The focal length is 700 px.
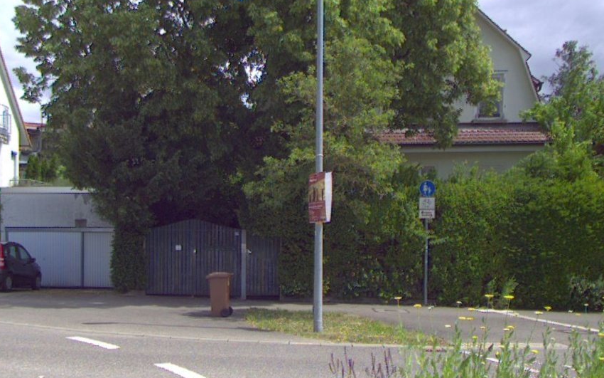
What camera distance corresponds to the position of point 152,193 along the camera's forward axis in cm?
1812

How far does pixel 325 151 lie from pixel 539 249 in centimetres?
702

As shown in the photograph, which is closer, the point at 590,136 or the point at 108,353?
the point at 108,353

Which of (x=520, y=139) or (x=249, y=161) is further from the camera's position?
(x=520, y=139)

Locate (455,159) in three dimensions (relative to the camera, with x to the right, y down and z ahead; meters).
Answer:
(4.29, -0.75, 20.88)

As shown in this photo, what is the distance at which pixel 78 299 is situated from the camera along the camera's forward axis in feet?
53.6

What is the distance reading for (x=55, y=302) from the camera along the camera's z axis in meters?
15.4

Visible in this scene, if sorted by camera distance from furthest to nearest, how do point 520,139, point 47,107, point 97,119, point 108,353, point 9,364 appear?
point 520,139
point 47,107
point 97,119
point 108,353
point 9,364

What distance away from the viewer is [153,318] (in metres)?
13.0

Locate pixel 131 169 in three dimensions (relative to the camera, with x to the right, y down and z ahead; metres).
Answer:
(-4.41, -0.49, 17.79)

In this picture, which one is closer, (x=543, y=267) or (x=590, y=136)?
(x=543, y=267)

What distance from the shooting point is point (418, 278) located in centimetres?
1953

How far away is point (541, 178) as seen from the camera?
64.3 feet

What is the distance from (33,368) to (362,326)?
267 inches

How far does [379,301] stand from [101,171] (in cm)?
795

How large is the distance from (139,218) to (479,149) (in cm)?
1239

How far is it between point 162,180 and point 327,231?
462 cm

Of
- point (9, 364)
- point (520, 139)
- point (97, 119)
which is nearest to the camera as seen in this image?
point (9, 364)

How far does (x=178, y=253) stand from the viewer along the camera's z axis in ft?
63.3

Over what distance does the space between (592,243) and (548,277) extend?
1345mm

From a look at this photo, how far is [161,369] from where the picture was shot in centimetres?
778

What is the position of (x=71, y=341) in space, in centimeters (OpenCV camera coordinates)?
(-345, 218, 1002)

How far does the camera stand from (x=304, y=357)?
30.1ft
